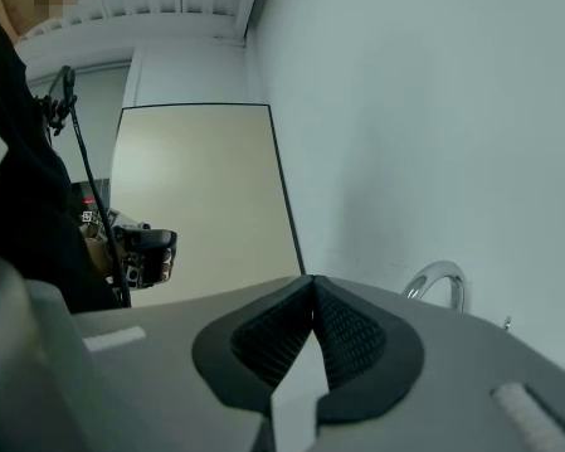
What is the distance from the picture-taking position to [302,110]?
71.0cm

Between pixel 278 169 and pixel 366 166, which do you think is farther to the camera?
pixel 278 169

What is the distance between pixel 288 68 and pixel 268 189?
0.642 meters

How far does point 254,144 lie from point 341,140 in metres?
0.641

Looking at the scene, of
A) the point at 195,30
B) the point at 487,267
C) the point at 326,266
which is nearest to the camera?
the point at 487,267

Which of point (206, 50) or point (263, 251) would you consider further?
point (206, 50)

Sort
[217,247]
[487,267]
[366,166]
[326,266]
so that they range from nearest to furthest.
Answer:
[487,267]
[366,166]
[326,266]
[217,247]

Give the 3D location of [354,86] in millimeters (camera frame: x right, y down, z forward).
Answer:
(189, -384, 411)

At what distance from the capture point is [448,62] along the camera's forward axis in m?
0.175

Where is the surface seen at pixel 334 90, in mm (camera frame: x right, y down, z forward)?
(153, -431, 493)

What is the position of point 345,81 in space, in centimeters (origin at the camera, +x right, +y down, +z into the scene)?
(17.4, -42.3, 43.7)

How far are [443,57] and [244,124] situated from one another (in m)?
1.035

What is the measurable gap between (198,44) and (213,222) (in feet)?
5.406

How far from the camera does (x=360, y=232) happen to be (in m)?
0.537

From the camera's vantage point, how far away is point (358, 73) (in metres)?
0.383

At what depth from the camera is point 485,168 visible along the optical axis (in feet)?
0.622

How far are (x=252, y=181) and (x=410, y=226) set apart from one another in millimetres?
812

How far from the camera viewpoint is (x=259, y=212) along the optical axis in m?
0.997

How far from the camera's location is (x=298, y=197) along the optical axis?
2.952 feet

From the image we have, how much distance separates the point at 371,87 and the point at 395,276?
1.616 feet

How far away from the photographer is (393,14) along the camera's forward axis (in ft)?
0.717

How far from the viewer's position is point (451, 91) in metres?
0.196
